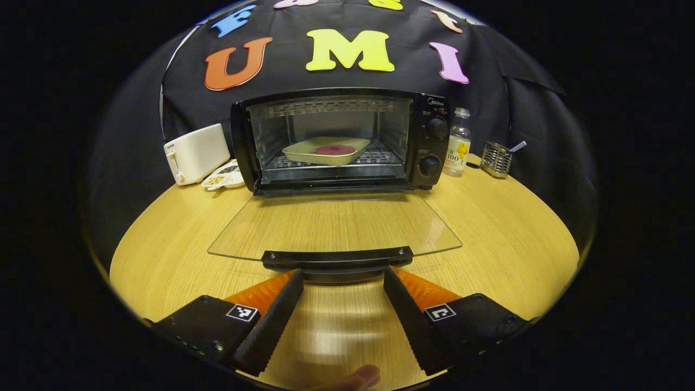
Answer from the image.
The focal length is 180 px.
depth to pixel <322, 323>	111 mm
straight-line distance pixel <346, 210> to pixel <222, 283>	202 mm
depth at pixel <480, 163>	393 mm
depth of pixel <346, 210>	255 mm
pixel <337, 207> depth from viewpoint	263 mm
